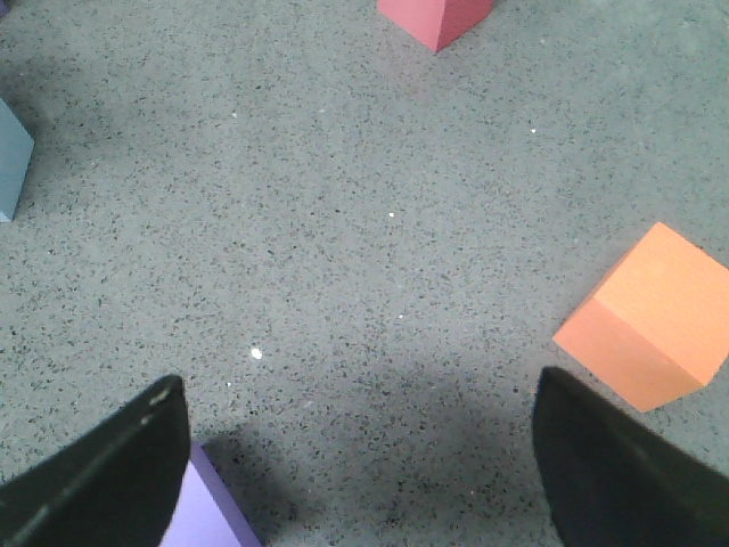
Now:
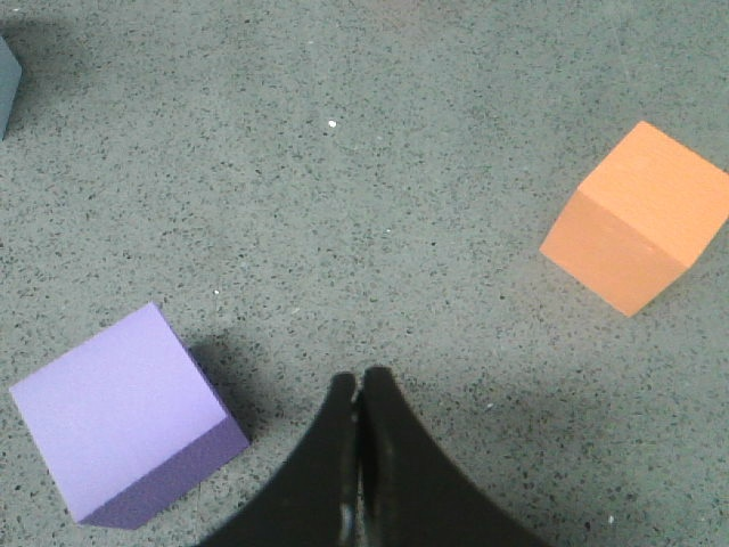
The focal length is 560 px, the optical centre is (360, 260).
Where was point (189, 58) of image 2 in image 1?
[200, 128]
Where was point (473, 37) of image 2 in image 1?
[485, 104]
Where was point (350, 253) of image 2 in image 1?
[362, 341]
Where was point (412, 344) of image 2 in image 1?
[425, 441]
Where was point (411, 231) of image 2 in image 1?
[424, 317]
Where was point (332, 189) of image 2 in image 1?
[344, 271]
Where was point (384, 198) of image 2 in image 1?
[396, 281]
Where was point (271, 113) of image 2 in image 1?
[283, 188]
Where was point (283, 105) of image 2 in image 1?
[294, 179]
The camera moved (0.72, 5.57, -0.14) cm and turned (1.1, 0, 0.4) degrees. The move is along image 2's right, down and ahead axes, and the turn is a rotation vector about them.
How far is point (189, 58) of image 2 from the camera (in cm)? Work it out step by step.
Same point in image 1: (200, 128)
Lens distortion: small
Corrected for the turn = (200, 128) rotated by (-1.1, 0, -0.4) degrees = (200, 140)
Shift in y = 140 - 58 = 82 px
Pixels from centre = 140 - 260 = -120 px
Depth = (focal length × move down - pixels from centre × move ahead) / shift = (560 × 5.57 - (-120) × (-0.14)) / 82 = (3119.2 - 16.8) / 82 = 3102.4 / 82 = 37.8 cm
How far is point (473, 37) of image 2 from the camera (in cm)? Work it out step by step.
Same point in image 1: (485, 104)
Lens distortion: small
Corrected for the turn = (485, 104) rotated by (-1.1, 0, -0.4) degrees = (483, 115)
Shift in y = 115 - 37 = 78 px
Pixels from centre = 115 - 260 = -145 px
Depth = (focal length × move down - pixels from centre × move ahead) / shift = (560 × 5.57 - (-145) × (-0.14)) / 78 = (3119.2 - 20.3) / 78 = 3098.9 / 78 = 39.7 cm
